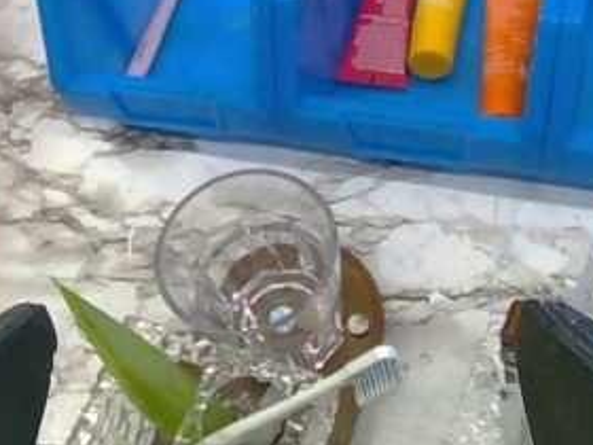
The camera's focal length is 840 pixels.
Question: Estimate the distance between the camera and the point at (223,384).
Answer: Approximately 35.3 cm.

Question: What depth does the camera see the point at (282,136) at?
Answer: Approximately 50.3 cm.

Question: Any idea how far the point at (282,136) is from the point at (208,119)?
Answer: Approximately 4.9 cm.

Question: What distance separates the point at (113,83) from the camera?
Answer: Approximately 51.8 cm.

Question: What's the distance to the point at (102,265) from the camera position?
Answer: Approximately 52.0 cm.

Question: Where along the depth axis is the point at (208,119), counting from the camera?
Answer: Approximately 51.7 cm.

